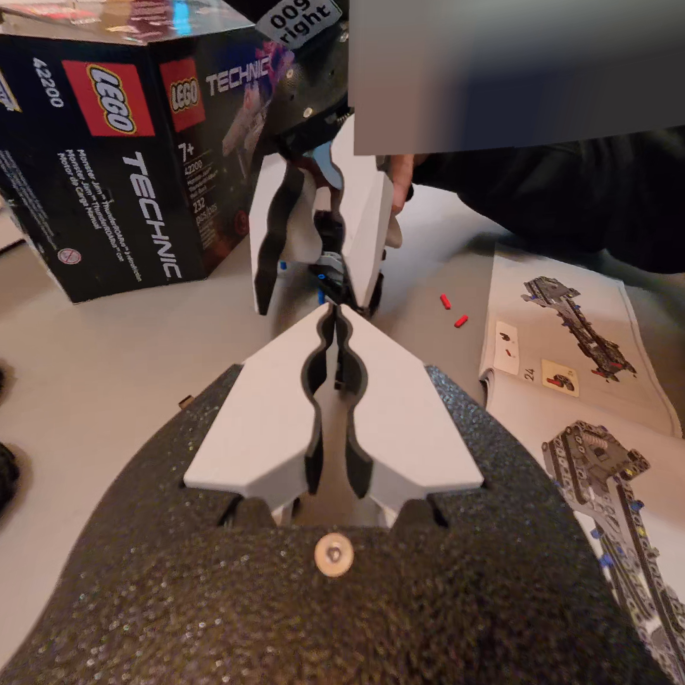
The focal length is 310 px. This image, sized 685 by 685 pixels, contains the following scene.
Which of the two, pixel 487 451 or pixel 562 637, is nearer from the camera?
pixel 562 637

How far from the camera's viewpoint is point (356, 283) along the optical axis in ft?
0.505

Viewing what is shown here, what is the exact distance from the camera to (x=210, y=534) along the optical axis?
56mm

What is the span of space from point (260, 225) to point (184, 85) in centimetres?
8.3

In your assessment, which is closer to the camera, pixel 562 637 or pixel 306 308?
pixel 562 637

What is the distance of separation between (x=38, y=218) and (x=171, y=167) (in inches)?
3.15

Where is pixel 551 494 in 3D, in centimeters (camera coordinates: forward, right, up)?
(6.4, 4.2, -3.0)

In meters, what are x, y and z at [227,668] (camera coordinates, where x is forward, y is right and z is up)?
(0.039, -0.015, -0.041)

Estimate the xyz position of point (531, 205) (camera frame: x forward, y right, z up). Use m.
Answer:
(0.284, 0.169, 0.124)

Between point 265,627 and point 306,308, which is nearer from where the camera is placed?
point 265,627

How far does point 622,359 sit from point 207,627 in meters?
0.316

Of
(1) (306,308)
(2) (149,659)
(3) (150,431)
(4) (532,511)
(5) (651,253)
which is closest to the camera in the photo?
(2) (149,659)

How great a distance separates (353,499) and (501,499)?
11.3cm

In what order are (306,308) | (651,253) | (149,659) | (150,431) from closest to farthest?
(149,659) < (150,431) < (306,308) < (651,253)

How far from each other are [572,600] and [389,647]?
30 millimetres

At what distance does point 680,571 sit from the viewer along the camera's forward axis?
150mm

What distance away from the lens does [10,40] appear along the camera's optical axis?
128 mm

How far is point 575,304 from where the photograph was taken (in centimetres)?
28.9

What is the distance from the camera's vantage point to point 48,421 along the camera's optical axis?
165 mm

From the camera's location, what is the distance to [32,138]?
151 millimetres

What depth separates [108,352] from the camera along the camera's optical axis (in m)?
0.196

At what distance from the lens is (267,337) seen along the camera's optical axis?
0.727 ft

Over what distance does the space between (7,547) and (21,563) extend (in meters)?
0.010
